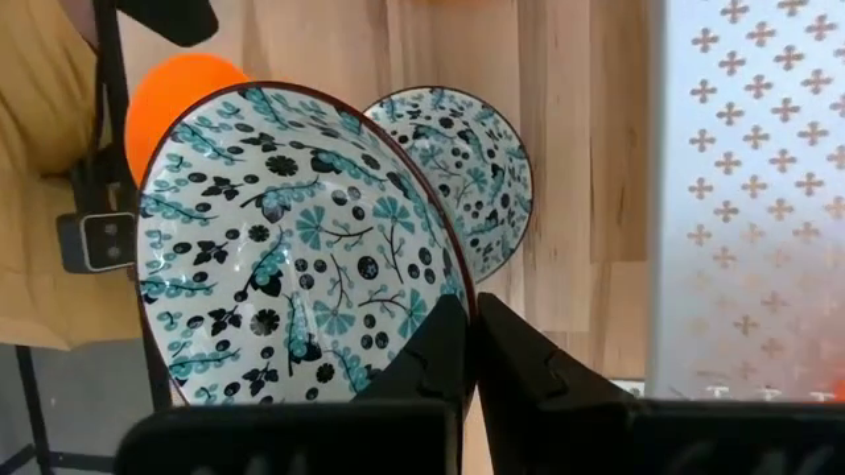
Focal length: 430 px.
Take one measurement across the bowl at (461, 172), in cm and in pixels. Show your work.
Physical size ≈ 10.6 cm
Edges: (420, 89), (520, 244)
Apparent size = √((520 − 420)² + (244 − 89)²) = 184 px
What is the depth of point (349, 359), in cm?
15.8
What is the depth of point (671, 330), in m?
0.15
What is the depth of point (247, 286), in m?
0.16
